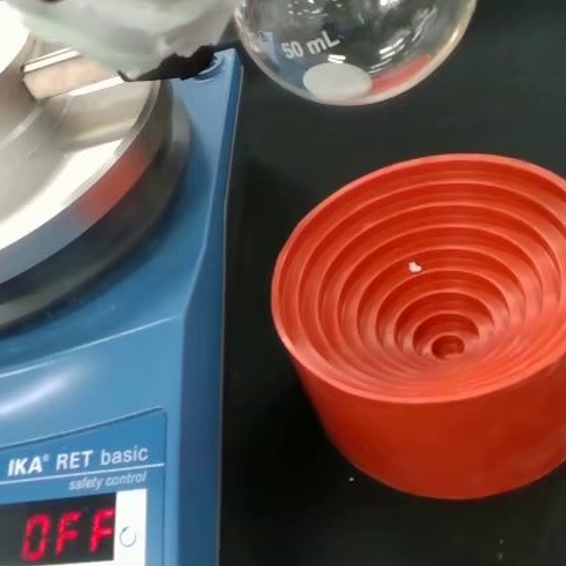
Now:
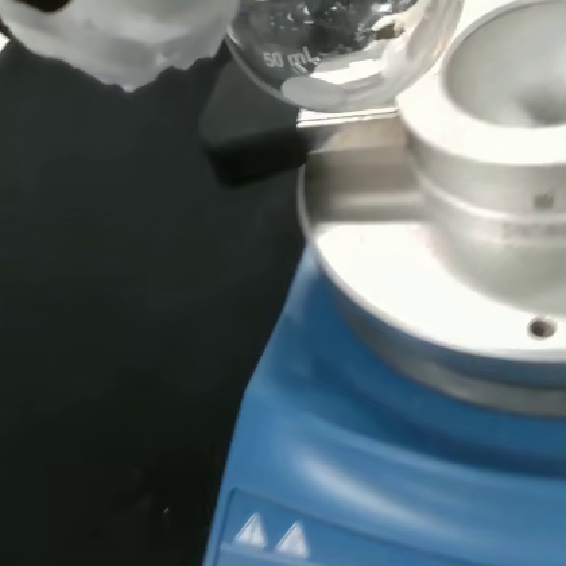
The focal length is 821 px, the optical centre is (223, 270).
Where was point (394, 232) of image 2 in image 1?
out of view
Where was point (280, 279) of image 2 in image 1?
out of view
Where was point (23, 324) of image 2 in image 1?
out of view
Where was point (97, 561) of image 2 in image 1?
out of view
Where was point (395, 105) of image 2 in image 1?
out of view
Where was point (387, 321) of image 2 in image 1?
out of view
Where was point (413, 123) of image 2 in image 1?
out of view
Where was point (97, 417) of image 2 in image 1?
out of view
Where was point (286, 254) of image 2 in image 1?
out of view
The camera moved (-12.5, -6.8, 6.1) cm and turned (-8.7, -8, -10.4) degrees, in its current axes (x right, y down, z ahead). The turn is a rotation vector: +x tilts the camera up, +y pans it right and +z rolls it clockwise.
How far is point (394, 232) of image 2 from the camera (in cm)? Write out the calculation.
Match in image 1: out of view, so can't triangulate
Depth by eye ≈ 22.7 cm
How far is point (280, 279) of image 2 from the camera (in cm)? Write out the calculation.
Match in image 1: out of view, so can't triangulate
Depth by eye ≈ 35.3 cm
